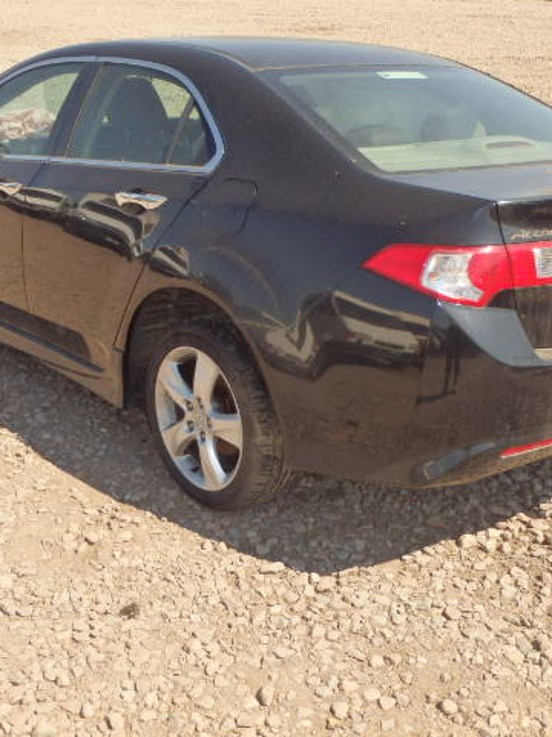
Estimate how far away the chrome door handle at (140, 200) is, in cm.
320.5
